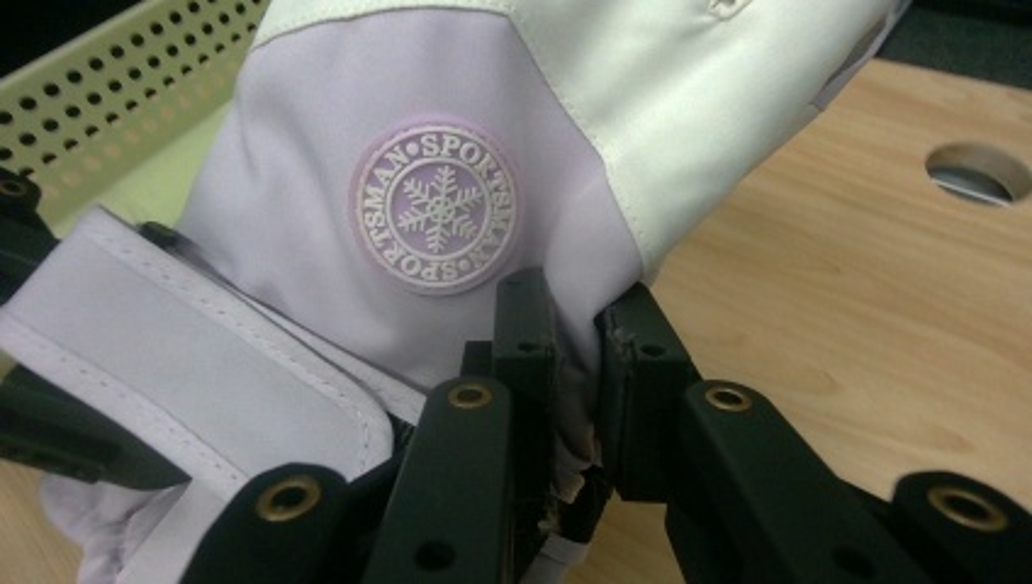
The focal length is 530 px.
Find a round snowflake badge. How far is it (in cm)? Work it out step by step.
Location: (434, 208)
Opposite edges: (435, 125), (435, 293)
Size in the image = 293 - 125 = 168 px
True size ~ 2.9 cm
Depth = focal length * true size / size in the image = 530 * 2.9 / 168 = 9.1 cm
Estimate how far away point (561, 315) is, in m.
0.10
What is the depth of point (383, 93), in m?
0.09
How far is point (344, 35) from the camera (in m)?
0.09
